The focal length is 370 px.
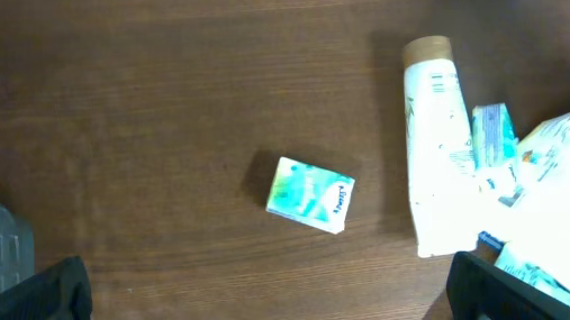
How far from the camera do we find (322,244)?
0.364m

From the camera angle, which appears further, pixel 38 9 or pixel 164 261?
pixel 38 9

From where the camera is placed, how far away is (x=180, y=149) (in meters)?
0.373

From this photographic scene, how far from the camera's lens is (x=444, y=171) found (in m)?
0.326

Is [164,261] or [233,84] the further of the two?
[233,84]

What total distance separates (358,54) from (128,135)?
0.866 ft

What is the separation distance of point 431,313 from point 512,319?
32.1 cm

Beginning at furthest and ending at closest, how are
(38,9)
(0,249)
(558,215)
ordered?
(38,9), (558,215), (0,249)

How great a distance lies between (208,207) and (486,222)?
10.47 inches

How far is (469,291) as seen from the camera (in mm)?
88

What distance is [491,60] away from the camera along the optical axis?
0.418m

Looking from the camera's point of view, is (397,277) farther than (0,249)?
Yes

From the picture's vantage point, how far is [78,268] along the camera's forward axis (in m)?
0.090

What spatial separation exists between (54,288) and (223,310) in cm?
28.9

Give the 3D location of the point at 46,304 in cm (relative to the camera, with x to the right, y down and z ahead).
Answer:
(-5.1, 3.1, 7.7)

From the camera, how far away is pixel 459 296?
93mm

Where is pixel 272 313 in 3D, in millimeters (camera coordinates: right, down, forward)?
(-12, 145, 348)

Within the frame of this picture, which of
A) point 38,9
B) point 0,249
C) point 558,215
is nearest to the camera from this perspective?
point 0,249

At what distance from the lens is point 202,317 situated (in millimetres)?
343

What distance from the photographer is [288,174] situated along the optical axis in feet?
1.130

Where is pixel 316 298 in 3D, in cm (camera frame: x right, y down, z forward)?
(2.9, 13.1, 35.4)

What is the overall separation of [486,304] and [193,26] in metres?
0.397

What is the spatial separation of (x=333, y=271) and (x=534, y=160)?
22.0 cm
